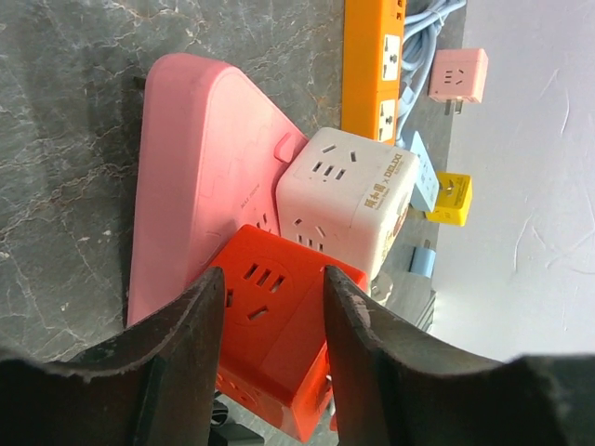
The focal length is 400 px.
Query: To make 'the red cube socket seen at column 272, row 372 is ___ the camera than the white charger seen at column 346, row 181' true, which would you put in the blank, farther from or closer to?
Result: closer to
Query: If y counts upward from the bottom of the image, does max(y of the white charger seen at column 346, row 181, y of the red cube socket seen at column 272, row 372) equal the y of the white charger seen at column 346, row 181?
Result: yes
